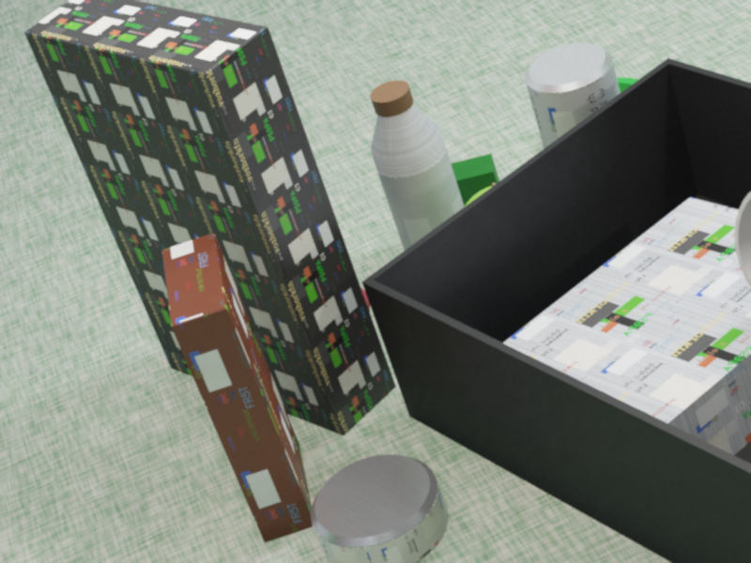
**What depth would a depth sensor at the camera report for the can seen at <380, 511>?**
Approx. 1.24 m.

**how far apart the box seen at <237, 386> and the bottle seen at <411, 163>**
Approx. 0.29 m.

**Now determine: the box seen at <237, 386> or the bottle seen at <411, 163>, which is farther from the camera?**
The bottle.

